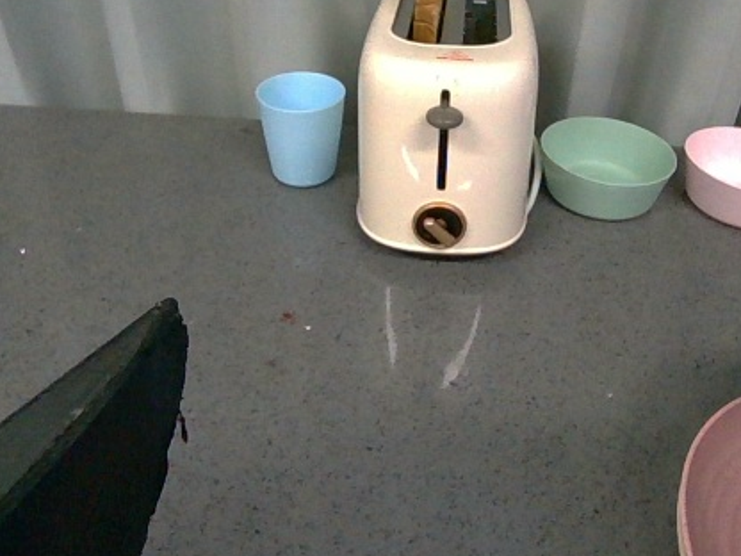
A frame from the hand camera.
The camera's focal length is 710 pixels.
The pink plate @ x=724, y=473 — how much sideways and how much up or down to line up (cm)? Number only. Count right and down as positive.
(+15.0, +24.1)
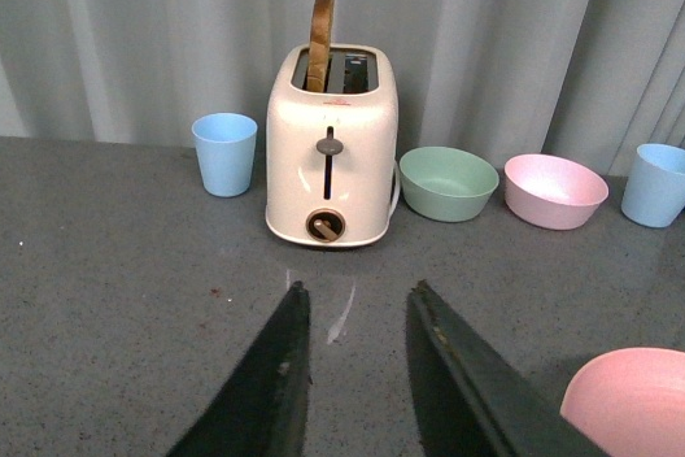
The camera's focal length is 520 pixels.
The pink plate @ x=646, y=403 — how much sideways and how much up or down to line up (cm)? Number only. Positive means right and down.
(+26.1, +28.0)
